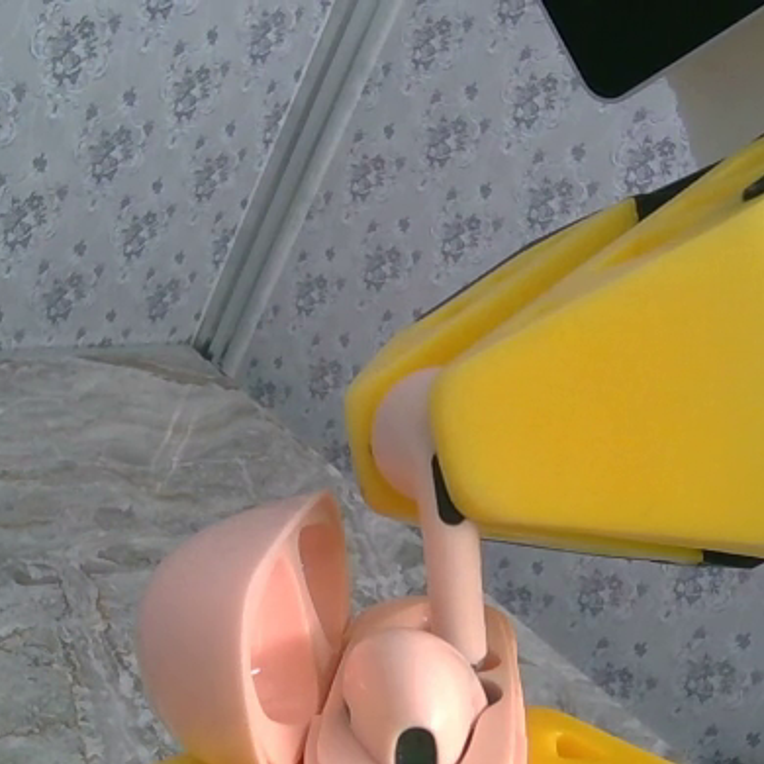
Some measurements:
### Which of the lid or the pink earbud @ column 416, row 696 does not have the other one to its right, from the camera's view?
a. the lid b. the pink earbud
b

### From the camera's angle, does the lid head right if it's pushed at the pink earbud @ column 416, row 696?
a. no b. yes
b

